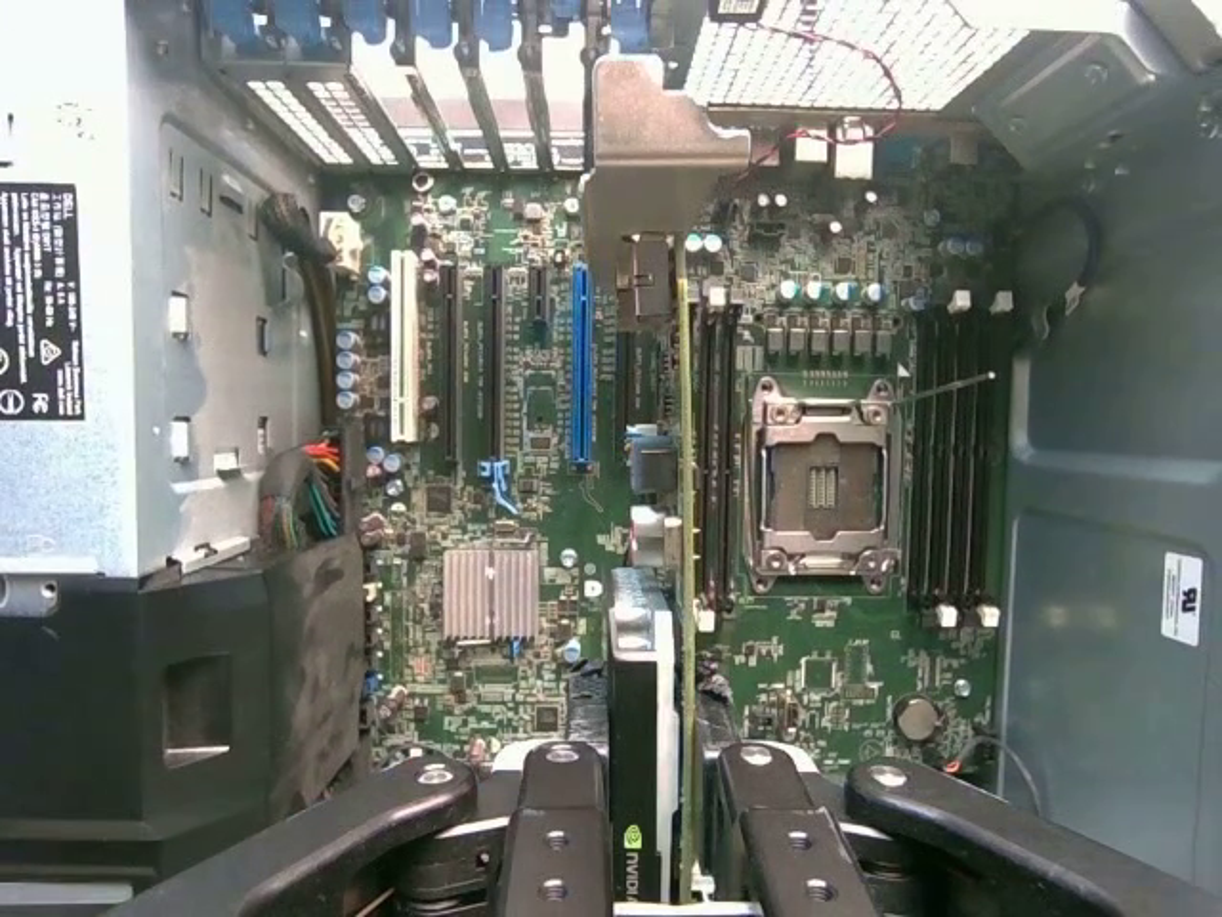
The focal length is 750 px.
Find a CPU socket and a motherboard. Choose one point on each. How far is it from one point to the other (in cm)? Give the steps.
CPU socket: at (827, 480), depth ~ 36.0 cm
Motherboard: at (842, 688), depth ~ 36.8 cm
Offset across the image ~ 10.3 cm
Depth offset = 36.8 - 36.0 = 0.8 cm
Distance = sqrt(offset across the image**2 + depth offset**2) = sqrt(10.3**2 + 0.8**2) = 10.3 cm
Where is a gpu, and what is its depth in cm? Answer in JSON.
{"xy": [646, 700], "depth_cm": 12.1}
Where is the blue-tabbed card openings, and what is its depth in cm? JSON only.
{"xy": [480, 29], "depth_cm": 23.1}
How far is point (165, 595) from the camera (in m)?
0.21
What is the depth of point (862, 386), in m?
0.36
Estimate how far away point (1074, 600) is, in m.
0.31
